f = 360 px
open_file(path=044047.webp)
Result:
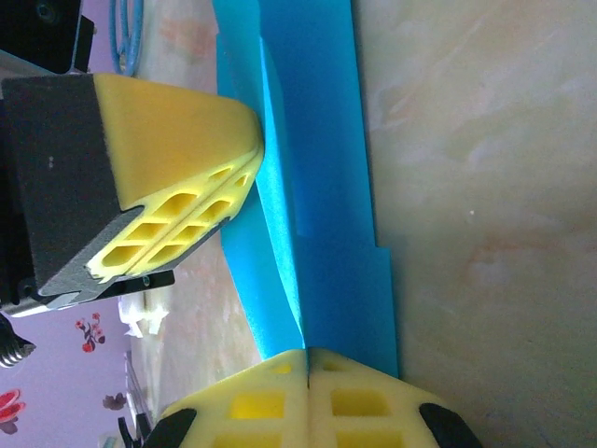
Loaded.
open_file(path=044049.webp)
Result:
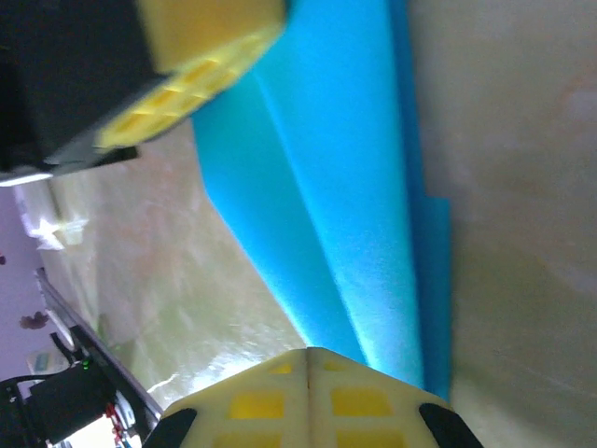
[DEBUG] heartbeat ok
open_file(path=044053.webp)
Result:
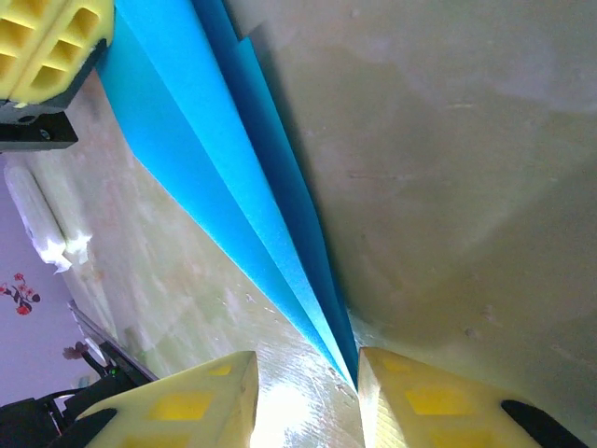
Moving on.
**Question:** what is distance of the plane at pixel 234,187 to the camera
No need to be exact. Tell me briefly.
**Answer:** About 10 cm from the camera.

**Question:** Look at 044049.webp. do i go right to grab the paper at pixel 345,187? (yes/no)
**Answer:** Yes

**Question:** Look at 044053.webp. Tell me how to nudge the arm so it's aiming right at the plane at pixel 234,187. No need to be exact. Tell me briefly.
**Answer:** Just 2 cm left and 4 cm up.

